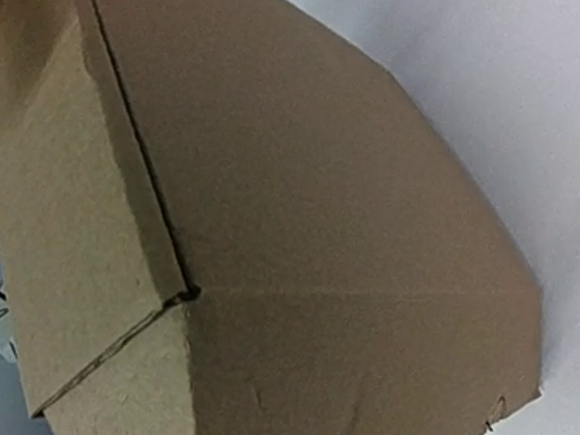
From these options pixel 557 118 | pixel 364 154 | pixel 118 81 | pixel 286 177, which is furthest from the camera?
pixel 557 118

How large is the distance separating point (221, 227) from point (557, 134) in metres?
0.287

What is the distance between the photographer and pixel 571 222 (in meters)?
0.295

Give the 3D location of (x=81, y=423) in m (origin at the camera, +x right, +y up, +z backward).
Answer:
(-0.044, -0.044, -0.102)

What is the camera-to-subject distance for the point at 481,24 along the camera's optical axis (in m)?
0.359

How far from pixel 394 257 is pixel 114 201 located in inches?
3.30

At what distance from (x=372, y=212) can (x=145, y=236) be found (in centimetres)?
8.4

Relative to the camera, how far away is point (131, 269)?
89mm

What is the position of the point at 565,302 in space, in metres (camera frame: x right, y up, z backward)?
(0.163, -0.046, -0.285)

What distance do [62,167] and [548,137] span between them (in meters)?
0.302

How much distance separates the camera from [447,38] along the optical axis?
369 millimetres

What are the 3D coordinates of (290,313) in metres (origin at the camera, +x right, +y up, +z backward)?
(0.000, -0.018, -0.102)

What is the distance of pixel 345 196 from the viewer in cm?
15.0

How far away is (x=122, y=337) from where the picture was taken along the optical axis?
3.54 inches

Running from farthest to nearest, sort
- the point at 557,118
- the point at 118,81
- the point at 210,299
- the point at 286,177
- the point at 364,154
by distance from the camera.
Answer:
the point at 557,118 → the point at 364,154 → the point at 286,177 → the point at 118,81 → the point at 210,299

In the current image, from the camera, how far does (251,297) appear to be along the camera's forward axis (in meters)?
0.094

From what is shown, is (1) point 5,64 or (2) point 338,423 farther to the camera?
(1) point 5,64

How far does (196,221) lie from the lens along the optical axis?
0.319ft

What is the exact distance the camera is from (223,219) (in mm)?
103

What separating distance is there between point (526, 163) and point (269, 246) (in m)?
0.264

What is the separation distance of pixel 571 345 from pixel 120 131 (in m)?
0.278

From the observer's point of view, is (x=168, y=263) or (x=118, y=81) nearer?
(x=168, y=263)
